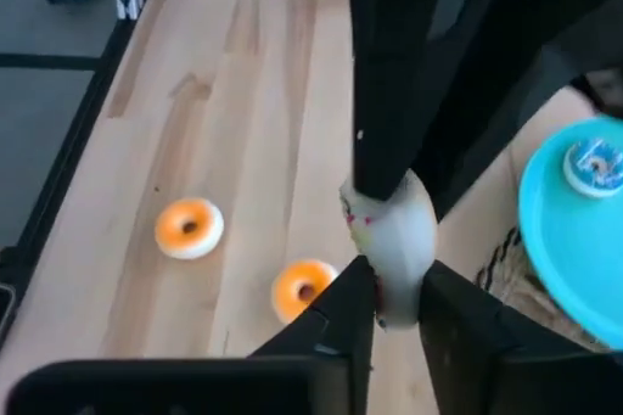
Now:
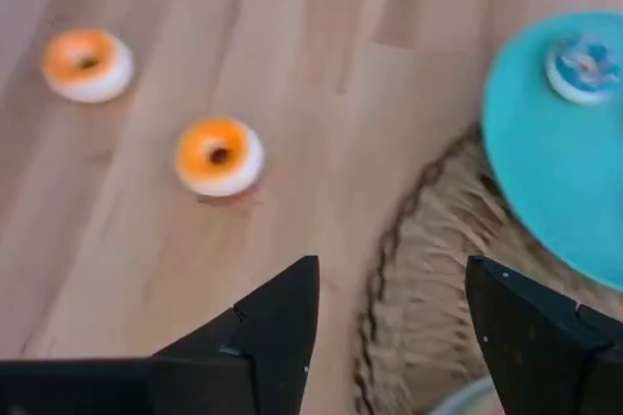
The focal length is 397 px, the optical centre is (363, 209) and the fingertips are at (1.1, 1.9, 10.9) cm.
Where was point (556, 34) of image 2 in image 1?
[570, 144]
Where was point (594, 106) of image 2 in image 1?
[611, 199]
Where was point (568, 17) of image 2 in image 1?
[576, 127]
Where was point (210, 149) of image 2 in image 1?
[298, 287]
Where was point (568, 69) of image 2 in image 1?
[584, 172]
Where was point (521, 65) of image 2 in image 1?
[544, 172]
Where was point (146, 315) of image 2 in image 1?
out of view
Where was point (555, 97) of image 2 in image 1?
[576, 196]
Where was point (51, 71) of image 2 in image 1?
[163, 237]
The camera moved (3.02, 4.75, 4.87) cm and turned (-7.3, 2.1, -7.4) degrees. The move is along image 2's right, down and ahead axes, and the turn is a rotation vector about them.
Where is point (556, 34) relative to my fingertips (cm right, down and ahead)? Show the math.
Match in image 1: (570, 144)
Lens distortion: small
Corrected for the turn = (570, 144) rotated by (7.3, -2.1, 7.4) degrees = (567, 119)
Disparity in y = 119 - 34 = 85 px
Pixels from centre = 119 - 209 = -90 px
Depth = (focal length * move down - pixels from centre * move ahead) / disparity = (397 * 4.75 - (-90) * 4.87) / 85 = (1885.75 - (-438.3)) / 85 = 2324.05 / 85 = 27.3 cm
Right of the camera ≈ 13.5 cm
Down from the camera ≈ -12.2 cm
From the fingertips = (right, down, depth) - fingertips = (13.5, -12.2, 27.3) - (1.1, 1.9, 10.9) = (12.4, -14.1, 16.4) cm
Between the fingers? no
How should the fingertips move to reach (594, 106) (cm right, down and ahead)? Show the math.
Match in image 1: (611, 199)
Lens distortion: small
Corrected for the turn = (611, 199) rotated by (7.3, -2.1, 7.4) degrees = (595, 180)
Disparity in y = 180 - 106 = 74 px
Pixels from centre = 180 - 209 = -29 px
Depth = (focal length * move down - pixels from centre * move ahead) / disparity = (397 * 4.75 - (-29) * 4.87) / 74 = (1885.75 - (-141.23)) / 74 = 2026.98 / 74 = 27.4 cm
Right of the camera ≈ 16.1 cm
Down from the camera ≈ -7.2 cm
From the fingertips = (right, down, depth) - fingertips = (16.1, -7.2, 27.4) - (1.1, 1.9, 10.9) = (15.0, -9.1, 16.5) cm
Between the fingers? no
